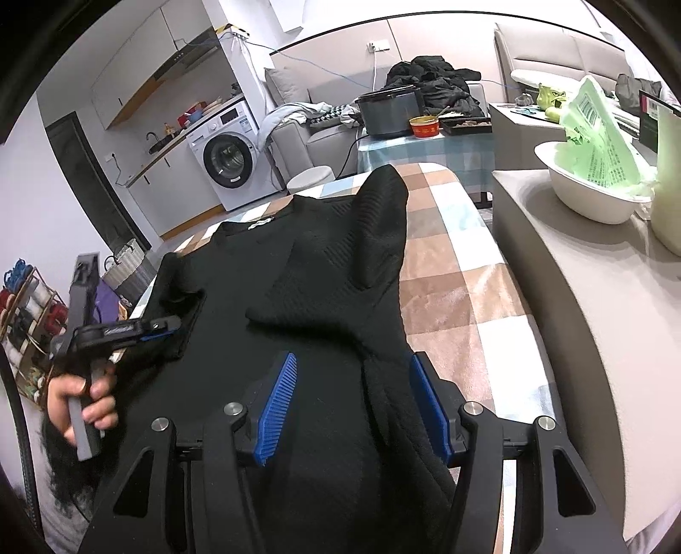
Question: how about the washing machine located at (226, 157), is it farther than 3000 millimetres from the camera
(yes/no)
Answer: no

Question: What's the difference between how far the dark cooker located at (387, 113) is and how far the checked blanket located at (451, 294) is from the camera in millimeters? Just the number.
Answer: 745

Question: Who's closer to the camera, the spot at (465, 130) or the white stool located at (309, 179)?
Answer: spot at (465, 130)

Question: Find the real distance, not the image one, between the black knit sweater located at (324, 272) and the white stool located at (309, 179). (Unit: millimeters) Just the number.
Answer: 1474

